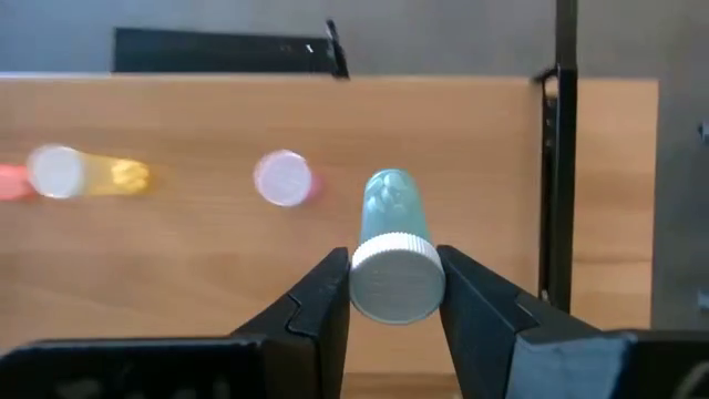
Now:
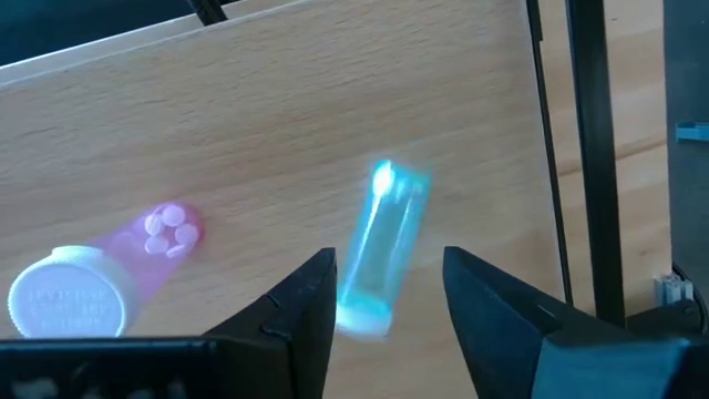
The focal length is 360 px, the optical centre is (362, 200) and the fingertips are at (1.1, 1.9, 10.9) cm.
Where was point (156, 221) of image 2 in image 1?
[293, 177]
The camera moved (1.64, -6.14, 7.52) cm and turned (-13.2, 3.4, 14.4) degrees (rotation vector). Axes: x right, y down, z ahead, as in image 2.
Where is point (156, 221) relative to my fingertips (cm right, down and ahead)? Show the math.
Match in image 1: (293, 177)
Lens distortion: small
Corrected for the turn = (293, 177) rotated by (13.2, -3.4, -14.4) degrees = (253, 113)
Parallax in y = 113 - 221 = -108 px
Pixels from centre = 113 - 200 = -87 px
Depth = (focal length × move down - pixels from centre × move ahead) / parallax = (360 × (-6.14) - (-87) × 7.52) / (-108) = (-2210.4 - (-654.24)) / (-108) = -1556.16 / (-108) = 14.4 cm
Right of the camera = (x - centre x) × depth / focal length = (156 - 362) × 14.4 / 360 = -8.2 cm
Down from the camera = (y - centre y) × depth / focal length = (221 - 200) × 14.4 / 360 = 0.8 cm
From the fingertips = (right, down, depth) - fingertips = (-8.2, 0.8, 14.4) - (1.1, 1.9, 10.9) = (-9.3, -1.1, 3.5) cm
Between the fingers? no
